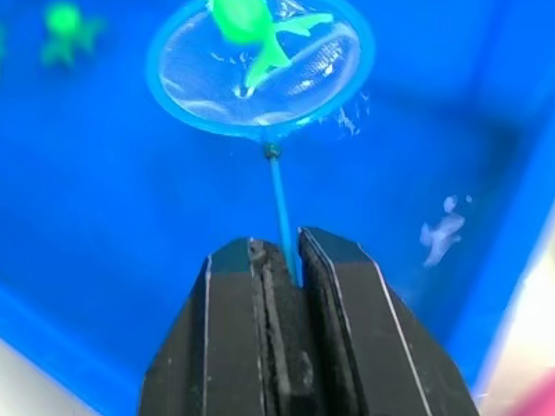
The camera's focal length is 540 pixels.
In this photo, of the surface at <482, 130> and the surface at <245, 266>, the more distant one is the surface at <482, 130>.
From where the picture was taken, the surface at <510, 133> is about 23 centimetres away.
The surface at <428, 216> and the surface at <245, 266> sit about 16 centimetres from each other.
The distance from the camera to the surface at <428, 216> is 22 centimetres.
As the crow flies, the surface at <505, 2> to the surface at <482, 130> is 5 centimetres.
